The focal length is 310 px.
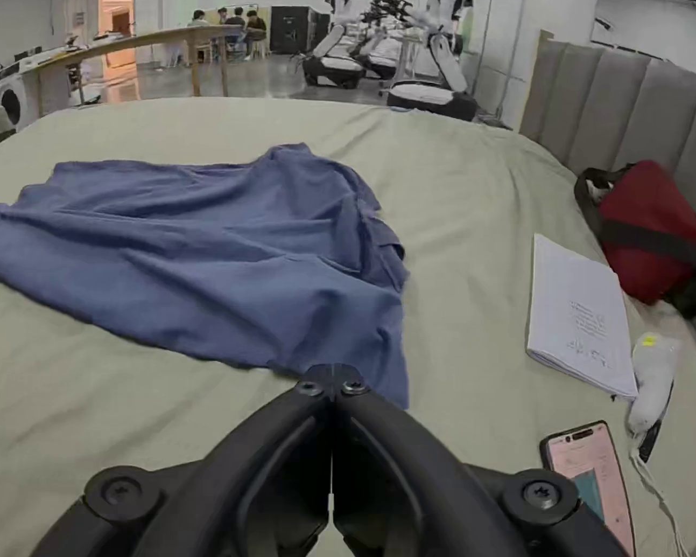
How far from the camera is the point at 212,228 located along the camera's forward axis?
0.987 feet

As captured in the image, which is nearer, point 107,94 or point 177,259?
point 177,259

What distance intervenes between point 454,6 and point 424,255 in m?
2.276

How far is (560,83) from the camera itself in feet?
1.959

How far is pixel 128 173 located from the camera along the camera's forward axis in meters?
0.404

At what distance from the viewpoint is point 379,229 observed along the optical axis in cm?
31.5

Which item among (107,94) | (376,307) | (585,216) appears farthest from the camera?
(107,94)

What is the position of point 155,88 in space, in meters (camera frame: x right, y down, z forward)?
(-3.034, -2.889, 3.499)

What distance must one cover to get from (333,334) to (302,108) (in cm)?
77.1

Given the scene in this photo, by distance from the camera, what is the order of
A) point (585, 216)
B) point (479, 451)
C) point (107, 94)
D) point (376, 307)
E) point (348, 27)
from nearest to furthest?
point (479, 451) → point (376, 307) → point (585, 216) → point (348, 27) → point (107, 94)

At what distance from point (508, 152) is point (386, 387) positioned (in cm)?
70.6

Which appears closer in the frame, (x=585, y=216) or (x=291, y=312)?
(x=291, y=312)

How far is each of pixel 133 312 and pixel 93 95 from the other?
4427mm

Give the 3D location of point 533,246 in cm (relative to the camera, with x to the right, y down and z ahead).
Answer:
(25.7, -3.7, 37.4)

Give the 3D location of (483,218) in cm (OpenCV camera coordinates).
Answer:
(19.7, -8.1, 40.9)

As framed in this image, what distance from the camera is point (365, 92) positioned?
10.510 ft

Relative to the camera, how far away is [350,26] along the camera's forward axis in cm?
271.8

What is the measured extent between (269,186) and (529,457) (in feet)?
1.377

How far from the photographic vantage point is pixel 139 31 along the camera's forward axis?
4.062ft

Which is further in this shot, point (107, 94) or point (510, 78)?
point (107, 94)

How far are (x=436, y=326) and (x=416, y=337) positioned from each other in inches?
0.94

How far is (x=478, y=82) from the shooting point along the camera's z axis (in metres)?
3.011

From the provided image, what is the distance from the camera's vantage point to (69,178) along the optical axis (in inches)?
14.88
